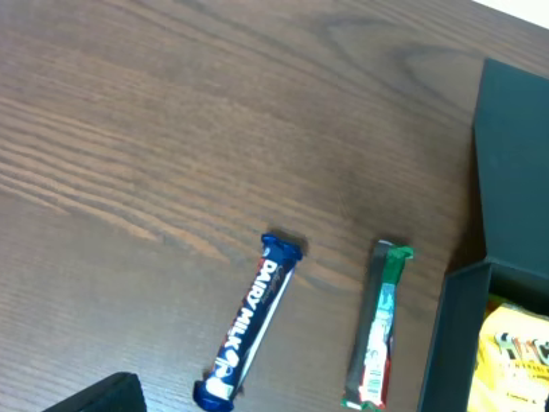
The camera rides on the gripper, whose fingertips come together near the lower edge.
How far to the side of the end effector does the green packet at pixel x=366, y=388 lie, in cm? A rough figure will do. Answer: Right by 2 cm
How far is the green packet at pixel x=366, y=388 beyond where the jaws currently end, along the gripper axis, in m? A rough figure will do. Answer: Approximately 0.19 m
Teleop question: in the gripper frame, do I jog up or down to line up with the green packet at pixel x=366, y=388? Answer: Down
